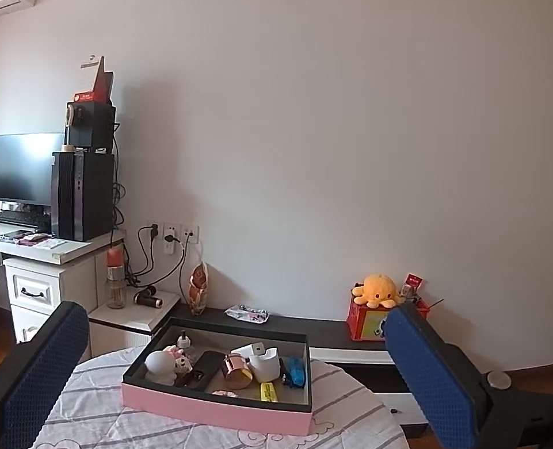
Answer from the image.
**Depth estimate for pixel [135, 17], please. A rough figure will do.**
~59 in

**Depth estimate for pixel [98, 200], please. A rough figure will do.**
~55 in

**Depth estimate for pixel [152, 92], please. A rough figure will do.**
~60 in

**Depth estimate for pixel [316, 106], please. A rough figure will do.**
~60 in

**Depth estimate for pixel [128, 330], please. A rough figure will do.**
~50 in

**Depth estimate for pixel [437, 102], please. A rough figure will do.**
~59 in

